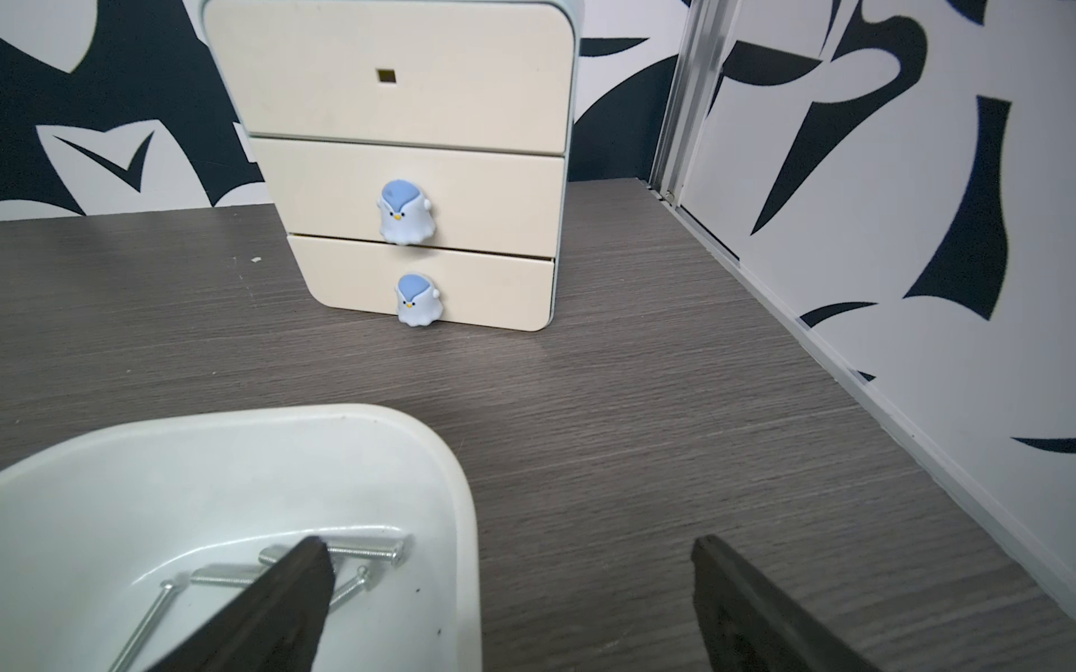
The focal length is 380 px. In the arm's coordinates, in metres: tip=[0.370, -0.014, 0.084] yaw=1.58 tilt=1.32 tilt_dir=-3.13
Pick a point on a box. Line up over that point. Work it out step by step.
Box: at (407, 175)
Spot straight below the gripper: (517, 636)
Offset right in the image ~ -0.063 m
Offset up in the image ~ 0.167 m
Image right, in the arm's axes = (cos(yaw), sin(yaw)) = (cos(1.58), sin(1.58)) = (-0.009, 1.000)
Image up, in the arm's axes = (-sin(yaw), cos(yaw)) = (-1.000, -0.009)
Move = offset right * image right + offset up * image up = -0.063 * (-0.009, 1.000) + 0.167 * (-1.000, -0.009) = (-0.166, -0.065) m
Goal = tip + move = (0.370, -0.014) + (-0.166, -0.065) = (0.204, -0.079) m
Length of the move = sqrt((-0.166)**2 + (-0.065)**2) = 0.178 m
Lined up before the move (within 0.02 m)? 0.178 >= 0.02, so no
